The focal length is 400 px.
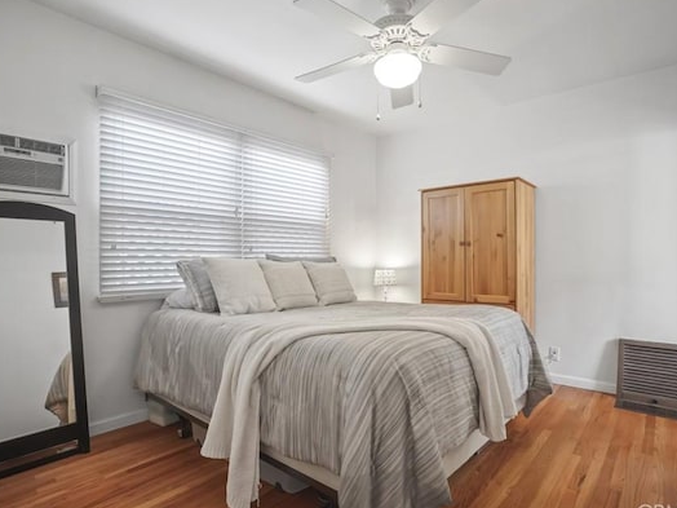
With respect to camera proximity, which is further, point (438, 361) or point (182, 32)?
point (182, 32)

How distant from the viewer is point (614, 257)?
3232 millimetres

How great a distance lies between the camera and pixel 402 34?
2.15 meters

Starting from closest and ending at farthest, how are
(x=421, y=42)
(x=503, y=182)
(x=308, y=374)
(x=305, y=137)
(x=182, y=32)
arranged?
(x=308, y=374) < (x=421, y=42) < (x=182, y=32) < (x=503, y=182) < (x=305, y=137)

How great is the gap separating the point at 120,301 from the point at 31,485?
3.50 feet

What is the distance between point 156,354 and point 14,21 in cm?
210

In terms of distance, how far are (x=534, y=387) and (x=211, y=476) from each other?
6.55 feet

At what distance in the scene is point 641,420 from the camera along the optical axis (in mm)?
2691

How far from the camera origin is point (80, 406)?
2.42 m

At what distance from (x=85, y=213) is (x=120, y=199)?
0.75 feet

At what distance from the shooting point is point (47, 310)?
2373 millimetres

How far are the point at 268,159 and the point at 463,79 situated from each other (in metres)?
1.82

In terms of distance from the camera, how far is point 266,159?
3698 mm

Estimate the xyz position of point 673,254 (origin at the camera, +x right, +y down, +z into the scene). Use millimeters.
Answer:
(2571, 0, 2971)

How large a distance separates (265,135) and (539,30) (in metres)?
2.27

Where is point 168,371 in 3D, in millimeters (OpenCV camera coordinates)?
(-1020, 709, 2489)

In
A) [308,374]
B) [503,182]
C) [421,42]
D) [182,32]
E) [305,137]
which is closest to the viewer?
[308,374]

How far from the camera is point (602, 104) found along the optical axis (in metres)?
3.28

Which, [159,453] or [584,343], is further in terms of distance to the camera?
[584,343]

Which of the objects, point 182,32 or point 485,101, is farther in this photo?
point 485,101

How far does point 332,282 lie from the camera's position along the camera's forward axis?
3.33 meters

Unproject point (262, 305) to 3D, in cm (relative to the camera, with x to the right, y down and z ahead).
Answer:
(-50, 35, 274)

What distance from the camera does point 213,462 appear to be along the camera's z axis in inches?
88.8
